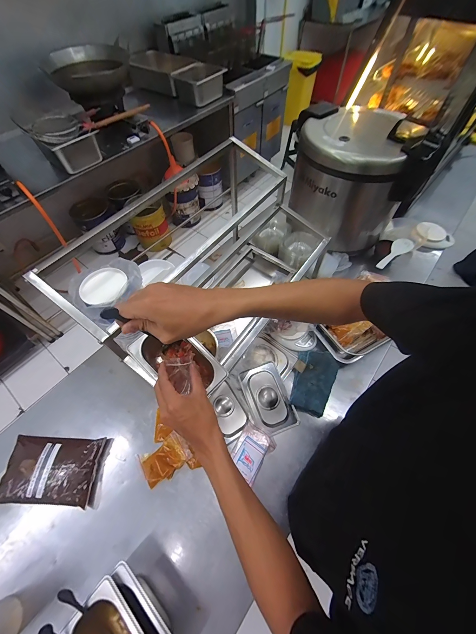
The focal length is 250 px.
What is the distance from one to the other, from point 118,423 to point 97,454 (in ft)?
0.263

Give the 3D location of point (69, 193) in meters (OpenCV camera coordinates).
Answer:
(-1.411, -1.038, 2.109)

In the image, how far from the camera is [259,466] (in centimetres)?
58.6

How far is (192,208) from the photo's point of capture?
2243mm

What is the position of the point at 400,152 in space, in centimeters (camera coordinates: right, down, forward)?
(41.7, -42.3, 64.5)

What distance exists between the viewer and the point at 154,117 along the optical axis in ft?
6.746

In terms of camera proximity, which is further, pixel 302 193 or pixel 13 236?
pixel 13 236

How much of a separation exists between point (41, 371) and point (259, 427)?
1.632 metres

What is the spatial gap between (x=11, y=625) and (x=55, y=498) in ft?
0.658

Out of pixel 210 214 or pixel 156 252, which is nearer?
pixel 156 252

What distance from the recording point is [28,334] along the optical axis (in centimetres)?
160.9

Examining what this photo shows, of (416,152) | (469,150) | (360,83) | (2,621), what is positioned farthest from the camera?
(469,150)

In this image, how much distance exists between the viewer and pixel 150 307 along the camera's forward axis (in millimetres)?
297

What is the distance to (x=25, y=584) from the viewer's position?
0.513 meters

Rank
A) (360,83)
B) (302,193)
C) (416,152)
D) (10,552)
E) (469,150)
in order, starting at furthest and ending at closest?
1. (469,150)
2. (360,83)
3. (302,193)
4. (416,152)
5. (10,552)

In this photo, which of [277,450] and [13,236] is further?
[13,236]

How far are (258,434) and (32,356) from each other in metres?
1.706

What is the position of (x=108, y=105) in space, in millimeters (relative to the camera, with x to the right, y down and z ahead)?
(-833, -1370, 1624)

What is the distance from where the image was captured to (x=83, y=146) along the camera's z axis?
1.295m

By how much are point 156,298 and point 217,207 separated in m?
2.383

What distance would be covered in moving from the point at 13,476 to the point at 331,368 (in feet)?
2.722

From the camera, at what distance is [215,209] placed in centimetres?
243.8

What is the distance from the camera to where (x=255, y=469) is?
0.583 m
